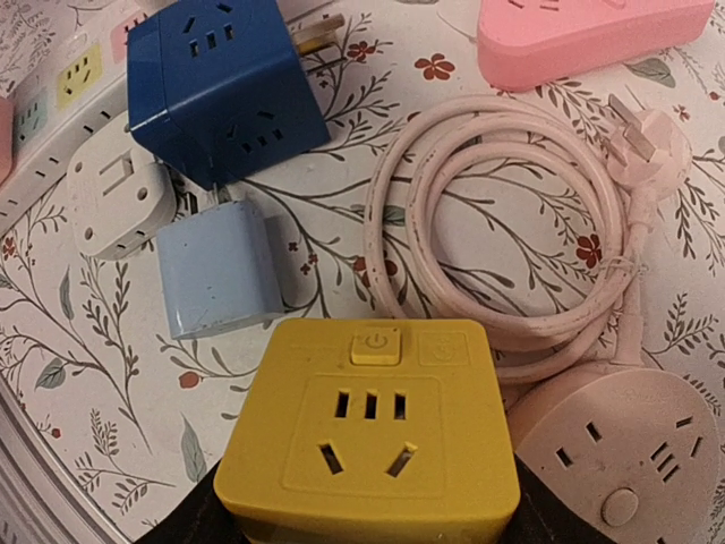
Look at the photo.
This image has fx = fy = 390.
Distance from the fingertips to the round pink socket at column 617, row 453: 83 millimetres.
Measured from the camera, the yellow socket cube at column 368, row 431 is 73 millimetres away.
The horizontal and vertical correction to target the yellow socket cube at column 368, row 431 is 0 millimetres to the left and 27 millimetres up.
